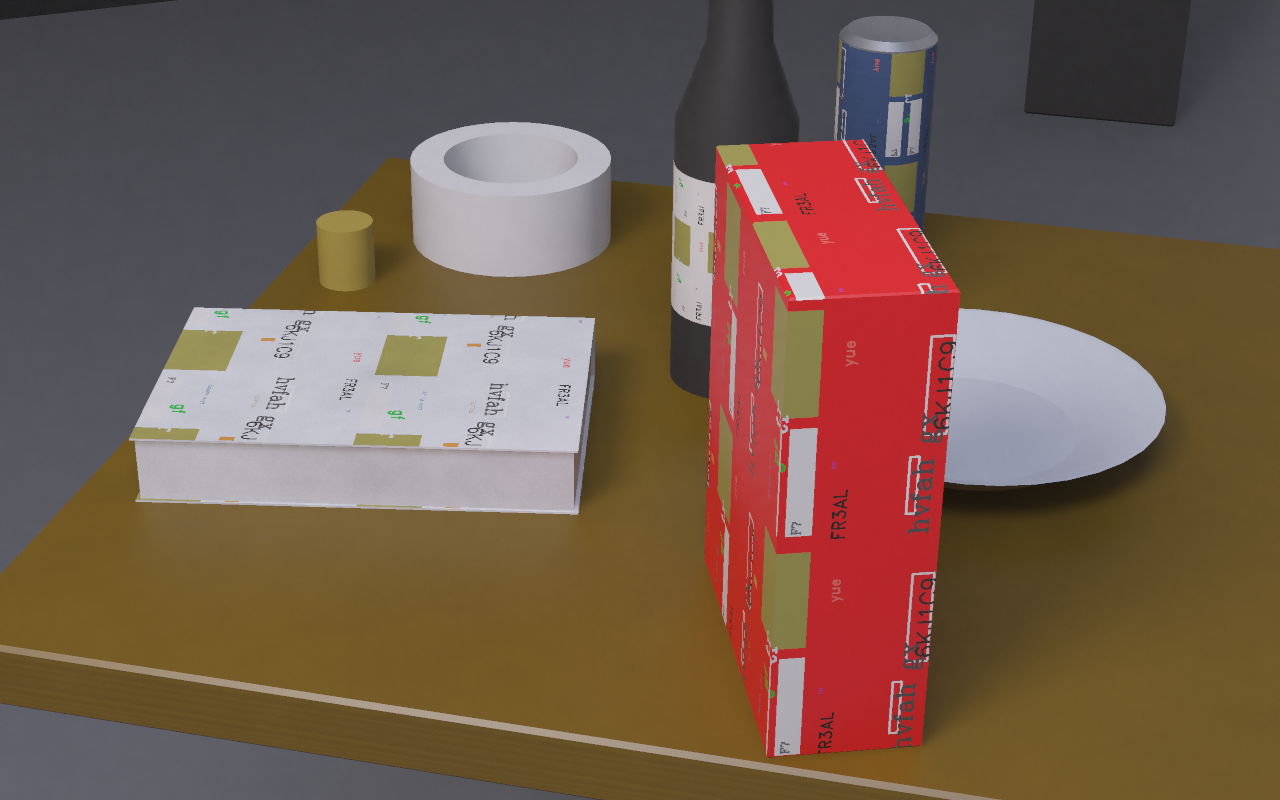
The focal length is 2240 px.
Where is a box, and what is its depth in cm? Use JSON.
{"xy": [826, 442], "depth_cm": 79.2}
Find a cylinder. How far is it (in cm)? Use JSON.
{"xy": [346, 250], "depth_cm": 121.0}
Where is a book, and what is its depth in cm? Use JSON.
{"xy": [371, 411], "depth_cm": 102.9}
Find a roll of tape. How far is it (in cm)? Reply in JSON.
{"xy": [511, 212], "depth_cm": 122.3}
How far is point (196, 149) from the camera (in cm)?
329.2
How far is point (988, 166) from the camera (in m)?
3.267
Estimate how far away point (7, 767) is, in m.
1.978
